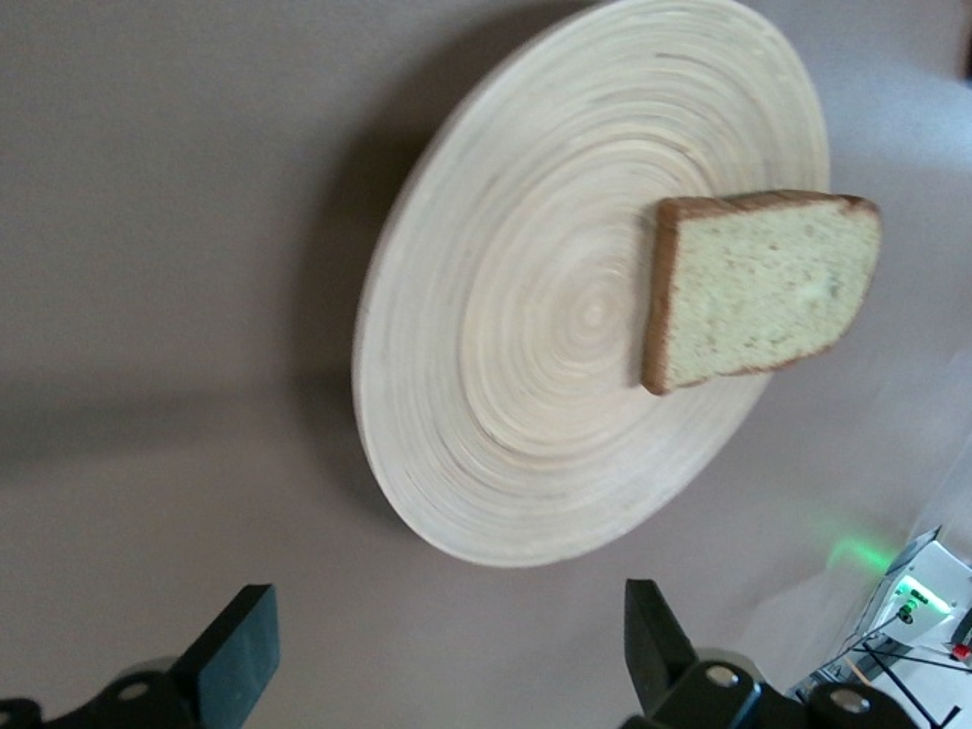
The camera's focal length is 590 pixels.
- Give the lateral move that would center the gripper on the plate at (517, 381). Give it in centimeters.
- 2.4 cm right
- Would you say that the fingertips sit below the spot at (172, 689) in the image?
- no
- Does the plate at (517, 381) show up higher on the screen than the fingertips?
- yes
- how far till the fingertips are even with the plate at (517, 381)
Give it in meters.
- 0.154 m
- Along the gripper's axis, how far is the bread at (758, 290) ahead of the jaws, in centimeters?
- 18.3 cm
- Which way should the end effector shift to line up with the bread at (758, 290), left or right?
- right
